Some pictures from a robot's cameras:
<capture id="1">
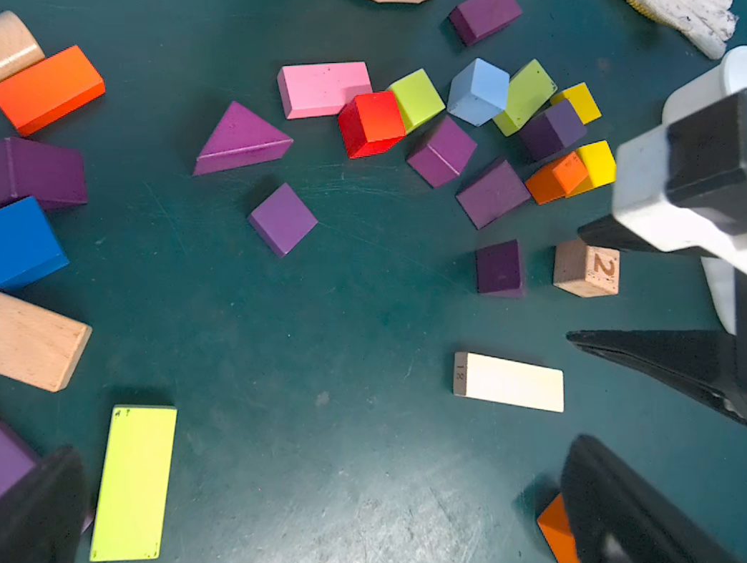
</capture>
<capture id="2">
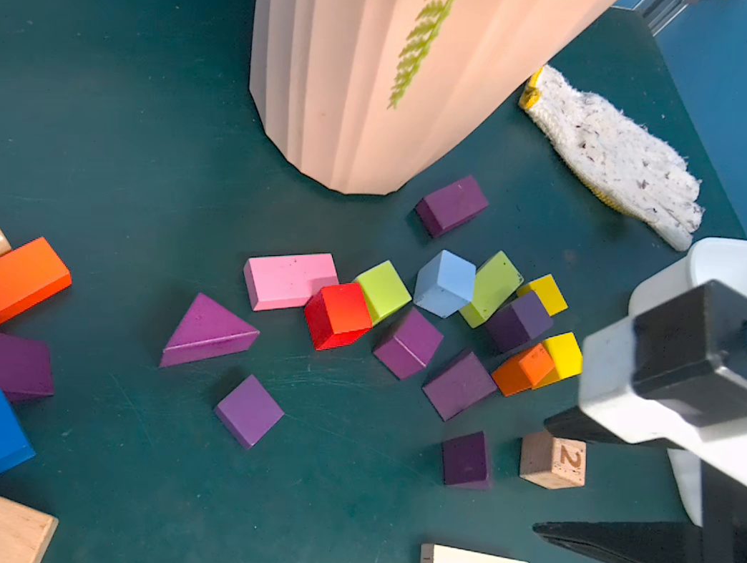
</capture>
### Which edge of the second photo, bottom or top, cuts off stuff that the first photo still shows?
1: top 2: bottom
2

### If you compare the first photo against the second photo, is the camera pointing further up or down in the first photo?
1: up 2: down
2

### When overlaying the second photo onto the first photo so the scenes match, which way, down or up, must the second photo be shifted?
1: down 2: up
2

